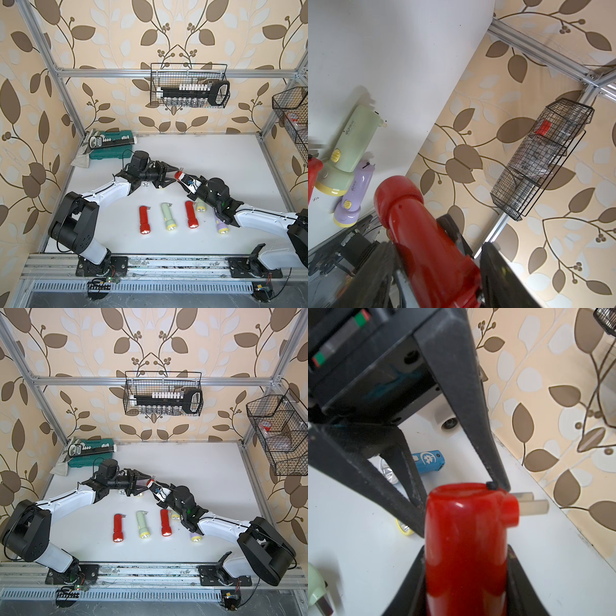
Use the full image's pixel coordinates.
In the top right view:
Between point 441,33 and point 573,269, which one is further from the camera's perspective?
point 573,269

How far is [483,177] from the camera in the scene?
723 millimetres

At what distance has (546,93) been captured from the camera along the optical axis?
697 millimetres

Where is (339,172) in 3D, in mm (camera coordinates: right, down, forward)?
(-165, 24, 210)

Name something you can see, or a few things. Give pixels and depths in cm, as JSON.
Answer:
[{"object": "flashlight", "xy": [418, 234], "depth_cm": 11.8}]

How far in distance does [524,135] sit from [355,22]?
0.646 meters

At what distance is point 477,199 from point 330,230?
20.54 inches

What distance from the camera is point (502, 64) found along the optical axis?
70.2cm

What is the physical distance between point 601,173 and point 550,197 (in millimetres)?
186

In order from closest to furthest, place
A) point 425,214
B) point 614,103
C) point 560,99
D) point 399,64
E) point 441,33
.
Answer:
point 425,214 < point 399,64 < point 441,33 < point 560,99 < point 614,103

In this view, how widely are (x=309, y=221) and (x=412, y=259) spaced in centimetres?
27.0

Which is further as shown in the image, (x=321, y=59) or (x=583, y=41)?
(x=583, y=41)

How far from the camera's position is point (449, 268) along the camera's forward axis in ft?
0.329

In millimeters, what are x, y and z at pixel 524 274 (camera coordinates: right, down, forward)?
(239, 448, 722)

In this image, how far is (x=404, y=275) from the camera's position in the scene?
0.108 meters

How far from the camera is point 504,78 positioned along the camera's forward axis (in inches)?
27.70

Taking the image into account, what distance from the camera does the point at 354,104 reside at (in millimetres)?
217

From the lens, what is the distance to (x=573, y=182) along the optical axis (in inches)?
27.55
